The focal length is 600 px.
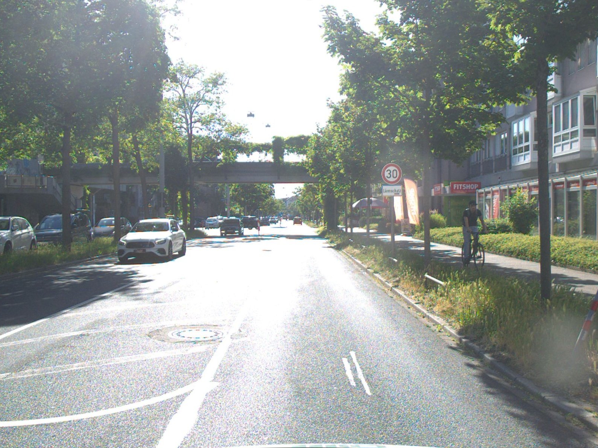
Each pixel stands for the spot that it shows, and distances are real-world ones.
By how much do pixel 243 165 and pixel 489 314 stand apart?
157 ft

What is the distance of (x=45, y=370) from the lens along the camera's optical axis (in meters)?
6.19

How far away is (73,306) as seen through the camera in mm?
10983

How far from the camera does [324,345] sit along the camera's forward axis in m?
7.53

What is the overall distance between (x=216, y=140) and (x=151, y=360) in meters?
42.1

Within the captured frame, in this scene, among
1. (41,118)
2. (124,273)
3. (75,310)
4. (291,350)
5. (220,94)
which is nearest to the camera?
(291,350)

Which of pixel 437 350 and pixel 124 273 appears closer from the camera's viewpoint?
pixel 437 350

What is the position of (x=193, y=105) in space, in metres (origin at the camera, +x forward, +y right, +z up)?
(48.00, -8.38, 8.97)

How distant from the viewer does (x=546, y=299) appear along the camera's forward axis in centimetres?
772

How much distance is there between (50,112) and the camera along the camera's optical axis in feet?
74.1

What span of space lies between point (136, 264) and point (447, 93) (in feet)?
39.4

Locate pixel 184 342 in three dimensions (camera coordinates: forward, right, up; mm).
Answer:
(7584, -1432, -1418)

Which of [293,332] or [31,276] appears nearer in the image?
[293,332]

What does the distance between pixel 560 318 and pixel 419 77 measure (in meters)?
6.95

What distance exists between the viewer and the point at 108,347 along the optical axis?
7165 mm

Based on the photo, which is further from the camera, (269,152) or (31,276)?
(269,152)

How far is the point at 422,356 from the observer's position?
707cm

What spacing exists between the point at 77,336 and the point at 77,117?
61.5 feet

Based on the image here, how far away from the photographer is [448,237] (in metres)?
29.0

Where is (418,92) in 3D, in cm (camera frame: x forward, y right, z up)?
(1443, 287, 302)

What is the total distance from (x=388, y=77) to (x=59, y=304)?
789cm

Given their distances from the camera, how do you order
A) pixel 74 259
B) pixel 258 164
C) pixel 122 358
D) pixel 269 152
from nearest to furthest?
pixel 122 358, pixel 74 259, pixel 258 164, pixel 269 152

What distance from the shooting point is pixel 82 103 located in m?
22.8
